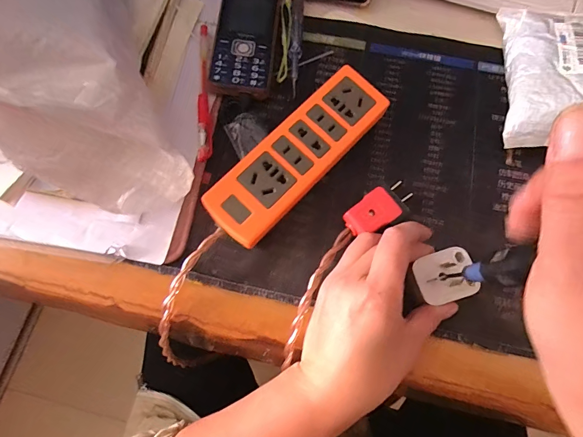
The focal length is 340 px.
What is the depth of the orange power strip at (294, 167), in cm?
29.2
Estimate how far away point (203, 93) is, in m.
0.323
